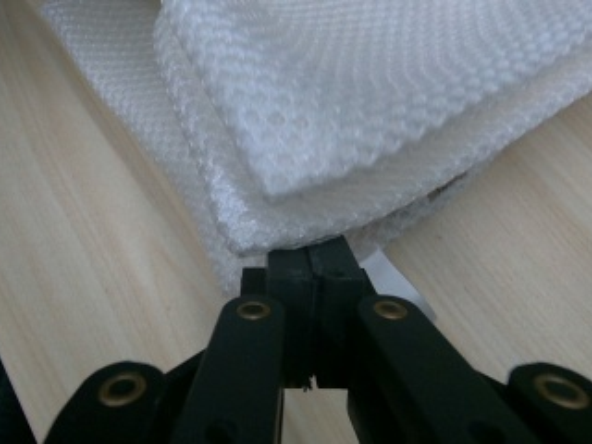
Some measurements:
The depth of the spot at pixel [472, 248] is 13.9cm.
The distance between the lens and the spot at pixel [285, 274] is 7.6cm.
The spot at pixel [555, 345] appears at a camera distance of 13.2cm.
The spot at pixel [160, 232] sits 14.3cm from the camera.
